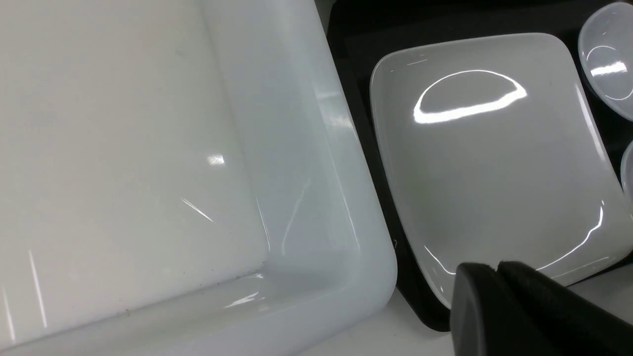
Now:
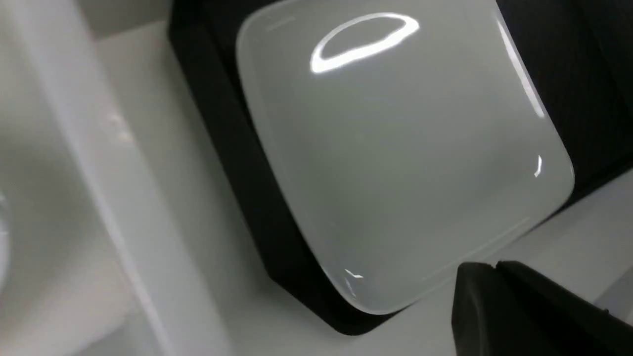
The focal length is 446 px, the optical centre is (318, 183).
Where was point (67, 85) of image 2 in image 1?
[309, 62]
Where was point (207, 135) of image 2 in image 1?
hidden
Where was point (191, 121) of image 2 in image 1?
hidden
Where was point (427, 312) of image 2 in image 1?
hidden
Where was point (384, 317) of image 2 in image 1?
hidden
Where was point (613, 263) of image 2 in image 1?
out of view
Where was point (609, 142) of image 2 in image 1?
out of view
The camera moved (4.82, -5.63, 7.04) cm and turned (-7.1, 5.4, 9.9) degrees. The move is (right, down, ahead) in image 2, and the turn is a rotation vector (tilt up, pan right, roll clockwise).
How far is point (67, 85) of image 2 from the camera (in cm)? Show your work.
In image 1: (309, 62)
Lens distortion: small
Corrected for the turn = (309, 62) rotated by (7.1, -5.4, -9.9) degrees = (239, 6)
Parallax in x = 239 - 67 = 172 px
Pixels from centre = 239 - 318 = -79 px
Depth = (focal length * move right - pixels from centre * move ahead) / parallax = (446 * 4.82 - (-79) * 7.04) / 172 = (2149.72 - (-556.16)) / 172 = 2705.88 / 172 = 15.7 cm
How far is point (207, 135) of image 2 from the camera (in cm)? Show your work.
In image 1: hidden, so can't triangulate
Estimated depth: about 31.6 cm
